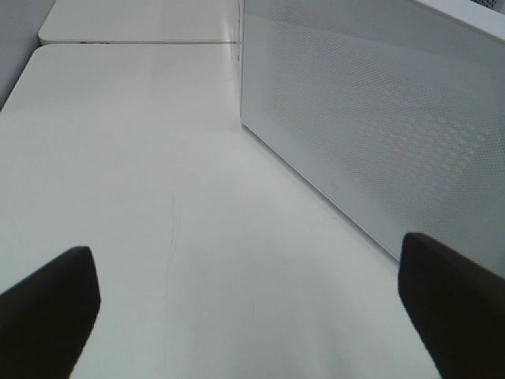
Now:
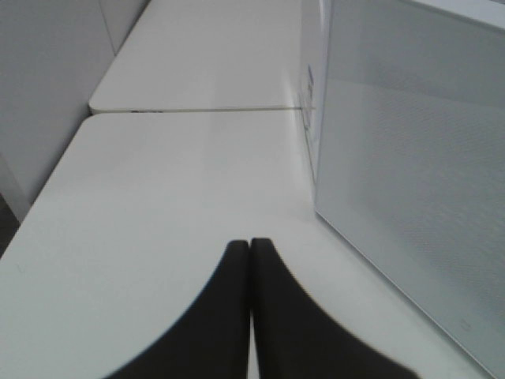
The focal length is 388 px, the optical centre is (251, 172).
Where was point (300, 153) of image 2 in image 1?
[232, 80]
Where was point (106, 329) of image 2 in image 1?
[73, 208]
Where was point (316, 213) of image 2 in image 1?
[242, 124]
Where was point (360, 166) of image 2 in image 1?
[269, 80]
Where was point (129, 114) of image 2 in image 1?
[77, 44]
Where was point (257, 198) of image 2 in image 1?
[195, 115]
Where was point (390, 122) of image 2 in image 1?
[285, 42]
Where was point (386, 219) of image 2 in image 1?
[287, 119]
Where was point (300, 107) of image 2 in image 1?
[235, 42]
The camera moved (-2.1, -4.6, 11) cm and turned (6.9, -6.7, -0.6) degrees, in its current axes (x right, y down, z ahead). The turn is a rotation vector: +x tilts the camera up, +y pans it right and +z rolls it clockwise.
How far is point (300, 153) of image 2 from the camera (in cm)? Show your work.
In image 1: (232, 80)
Lens distortion: small
With the camera's turn undone = (232, 80) rotated by (-6.9, 6.7, 0.6) degrees = (278, 128)
Shift in y = 128 − 153 = -25 px
Pixels from centre = 128 − 172 = -44 px
Depth = (focal length × move down − pixels from centre × move ahead) ÷ shift = (388 × (-4.6) − (-44) × 11) ÷ (-25) = (-1784.8 − (-484)) ÷ (-25) = -1300.8 ÷ (-25) = 52.0 cm
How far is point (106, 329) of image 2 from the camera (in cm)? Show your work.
In image 1: (73, 208)
Lens distortion: small
With the camera's turn undone = (73, 208) rotated by (-6.9, 6.7, 0.6) degrees = (122, 252)
Shift in y = 252 − 329 = -77 px
Pixels from centre = 252 − 172 = 80 px
Depth = (focal length × move down − pixels from centre × move ahead) ÷ shift = (388 × (-4.6) − 80 × 11) ÷ (-77) = (-1784.8 − 880) ÷ (-77) = -2664.8 ÷ (-77) = 34.6 cm
